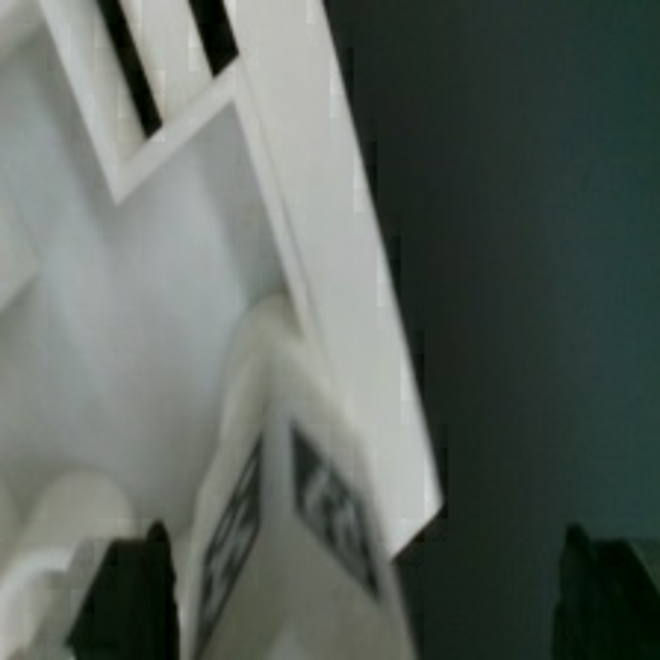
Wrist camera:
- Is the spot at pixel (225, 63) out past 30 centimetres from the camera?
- No.
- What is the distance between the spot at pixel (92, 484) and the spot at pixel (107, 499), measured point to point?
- 0.5 centimetres.
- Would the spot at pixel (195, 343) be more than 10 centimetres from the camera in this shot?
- Yes.
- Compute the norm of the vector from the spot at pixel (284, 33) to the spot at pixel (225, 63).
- 3.1 centimetres.
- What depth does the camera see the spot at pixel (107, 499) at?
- 14.6 centimetres.
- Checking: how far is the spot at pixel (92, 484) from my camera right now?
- 14.6 centimetres.
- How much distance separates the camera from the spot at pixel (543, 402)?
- 17.7 centimetres.
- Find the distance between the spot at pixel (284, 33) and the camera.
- 11.0 centimetres.
